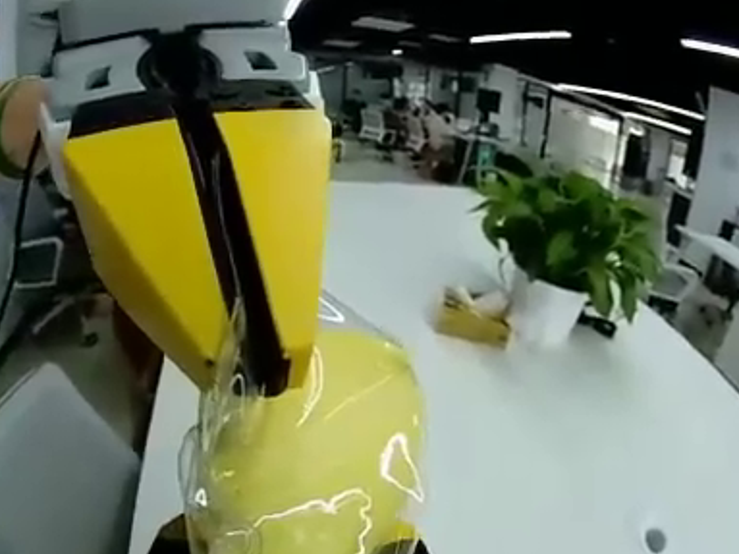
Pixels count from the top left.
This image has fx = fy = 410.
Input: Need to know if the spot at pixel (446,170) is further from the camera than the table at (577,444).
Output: Yes
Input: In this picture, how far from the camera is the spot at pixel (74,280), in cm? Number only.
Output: 176
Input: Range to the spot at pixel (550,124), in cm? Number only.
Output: 529
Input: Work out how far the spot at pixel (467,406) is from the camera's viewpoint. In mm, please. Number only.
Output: 549
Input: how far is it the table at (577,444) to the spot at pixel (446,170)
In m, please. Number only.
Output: 5.66
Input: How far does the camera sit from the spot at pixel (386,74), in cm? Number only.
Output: 573
